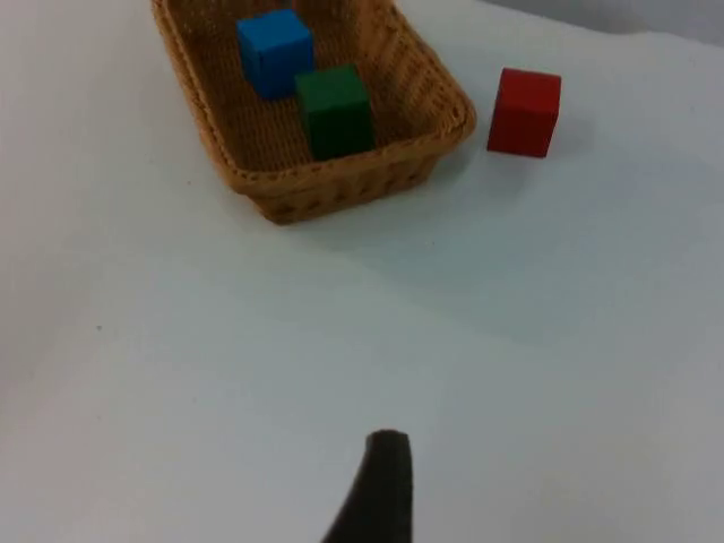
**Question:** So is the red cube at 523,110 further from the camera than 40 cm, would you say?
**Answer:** Yes.

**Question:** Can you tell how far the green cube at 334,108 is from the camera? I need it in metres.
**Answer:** Around 0.514 m.

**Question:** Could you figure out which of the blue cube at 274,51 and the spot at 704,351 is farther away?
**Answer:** The blue cube at 274,51 is the farther one.

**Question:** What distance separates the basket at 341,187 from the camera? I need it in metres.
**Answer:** About 0.498 m.

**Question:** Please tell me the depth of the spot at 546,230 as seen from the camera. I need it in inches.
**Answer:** Its depth is about 20.6 in.

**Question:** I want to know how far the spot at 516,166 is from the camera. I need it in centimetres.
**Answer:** About 56.5 cm from the camera.

